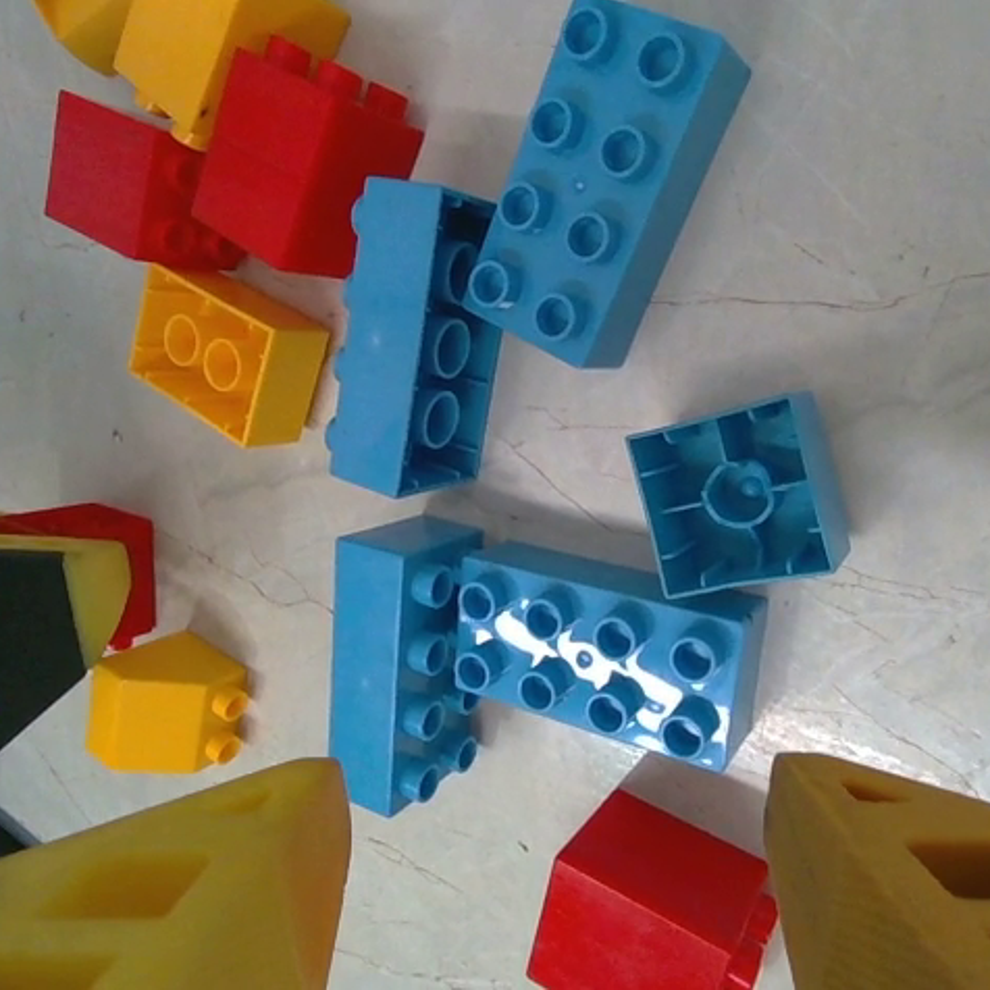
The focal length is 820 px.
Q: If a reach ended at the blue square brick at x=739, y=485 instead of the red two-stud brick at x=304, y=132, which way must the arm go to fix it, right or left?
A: Left
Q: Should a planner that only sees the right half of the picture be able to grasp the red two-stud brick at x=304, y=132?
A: No
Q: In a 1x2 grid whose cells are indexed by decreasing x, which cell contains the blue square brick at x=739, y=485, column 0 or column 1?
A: Column 0
